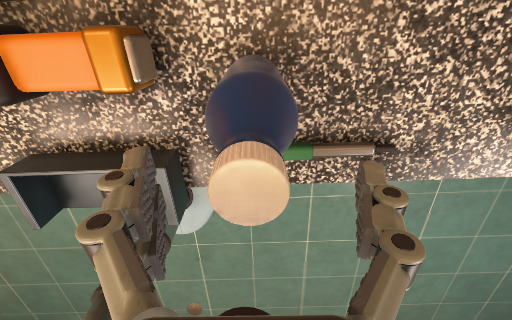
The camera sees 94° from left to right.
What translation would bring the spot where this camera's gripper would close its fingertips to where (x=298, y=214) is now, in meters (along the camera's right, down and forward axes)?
(0.271, 0.339, 1.394)

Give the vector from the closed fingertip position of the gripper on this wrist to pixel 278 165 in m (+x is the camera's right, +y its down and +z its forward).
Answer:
(0.008, -0.007, -0.055)

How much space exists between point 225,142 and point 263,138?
2.1cm

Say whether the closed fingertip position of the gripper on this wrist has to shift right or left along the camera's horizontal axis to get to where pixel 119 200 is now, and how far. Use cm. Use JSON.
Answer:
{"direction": "left", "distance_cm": 5.5}

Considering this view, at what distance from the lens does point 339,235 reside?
64.01 inches

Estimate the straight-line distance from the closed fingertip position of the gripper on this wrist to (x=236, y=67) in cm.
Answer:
9.3

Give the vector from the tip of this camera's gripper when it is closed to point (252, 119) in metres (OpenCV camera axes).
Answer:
(-0.002, -0.030, -0.024)

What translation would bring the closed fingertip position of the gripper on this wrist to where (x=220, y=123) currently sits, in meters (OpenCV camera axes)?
(-0.020, -0.030, -0.013)

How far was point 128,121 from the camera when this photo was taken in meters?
0.307

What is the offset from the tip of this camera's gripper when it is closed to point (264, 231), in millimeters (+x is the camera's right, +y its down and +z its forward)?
(56, 468, 1461)

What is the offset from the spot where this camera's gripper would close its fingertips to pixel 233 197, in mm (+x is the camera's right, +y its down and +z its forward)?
(-9, 5, -53)

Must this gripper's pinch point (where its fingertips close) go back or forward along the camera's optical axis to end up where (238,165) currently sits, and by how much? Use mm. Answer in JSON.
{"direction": "back", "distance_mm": 60}

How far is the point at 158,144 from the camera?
12.69 inches

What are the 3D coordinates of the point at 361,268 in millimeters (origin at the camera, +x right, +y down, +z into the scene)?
(781, 803, 1783)

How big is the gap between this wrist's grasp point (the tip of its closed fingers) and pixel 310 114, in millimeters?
185

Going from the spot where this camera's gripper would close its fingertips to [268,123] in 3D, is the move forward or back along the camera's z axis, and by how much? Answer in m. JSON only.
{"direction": "back", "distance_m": 0.022}

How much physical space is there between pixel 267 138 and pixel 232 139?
0.055 feet

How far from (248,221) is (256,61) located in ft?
0.507

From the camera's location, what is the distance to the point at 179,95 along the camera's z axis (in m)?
0.292

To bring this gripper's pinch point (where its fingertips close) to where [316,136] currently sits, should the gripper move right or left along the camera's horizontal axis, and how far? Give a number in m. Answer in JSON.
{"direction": "right", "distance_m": 0.079}
